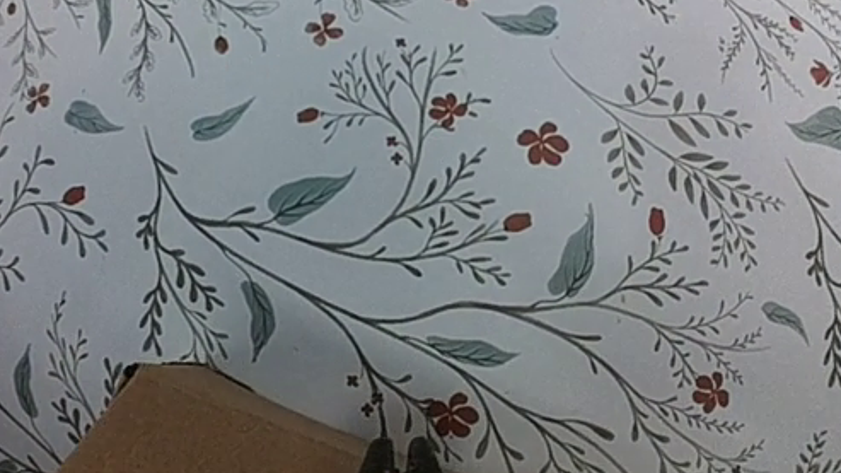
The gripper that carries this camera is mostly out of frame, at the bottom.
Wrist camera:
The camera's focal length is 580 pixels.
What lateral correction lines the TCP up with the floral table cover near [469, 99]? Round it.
1 in to the right, approximately.

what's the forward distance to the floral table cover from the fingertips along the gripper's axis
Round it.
About 5 in.

